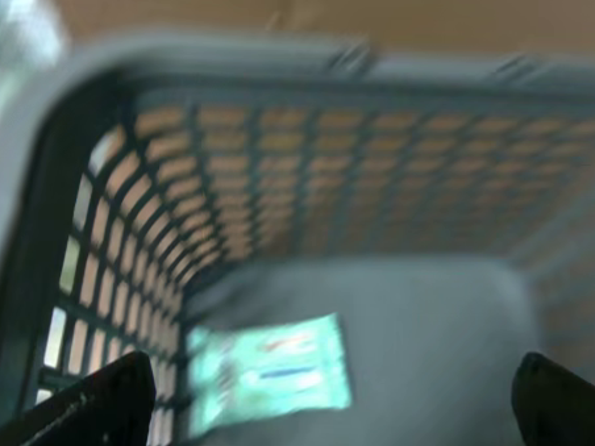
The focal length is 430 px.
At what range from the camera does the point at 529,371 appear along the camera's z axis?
0.278 ft

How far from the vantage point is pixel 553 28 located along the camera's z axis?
38.9 centimetres

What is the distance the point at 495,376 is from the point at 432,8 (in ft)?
1.189

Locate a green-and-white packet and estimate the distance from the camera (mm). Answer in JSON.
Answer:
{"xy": [269, 370], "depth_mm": 392}

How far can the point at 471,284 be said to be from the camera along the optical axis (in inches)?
18.32

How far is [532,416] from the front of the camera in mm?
83

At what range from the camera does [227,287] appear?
1.419 ft

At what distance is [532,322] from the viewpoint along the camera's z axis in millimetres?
415

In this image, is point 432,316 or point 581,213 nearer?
point 581,213

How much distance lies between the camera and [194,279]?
403mm

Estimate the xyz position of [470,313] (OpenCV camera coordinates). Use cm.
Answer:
(18.8, 9.9, 45.0)

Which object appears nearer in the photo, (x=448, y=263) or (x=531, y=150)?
(x=531, y=150)

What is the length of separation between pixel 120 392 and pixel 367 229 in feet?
1.051

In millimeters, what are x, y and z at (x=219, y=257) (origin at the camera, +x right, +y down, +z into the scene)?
(-70, 31, 397)

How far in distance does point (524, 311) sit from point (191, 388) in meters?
0.336

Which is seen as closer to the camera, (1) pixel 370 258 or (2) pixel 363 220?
(2) pixel 363 220

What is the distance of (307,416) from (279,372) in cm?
4.8

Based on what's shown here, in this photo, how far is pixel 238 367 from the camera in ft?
1.291
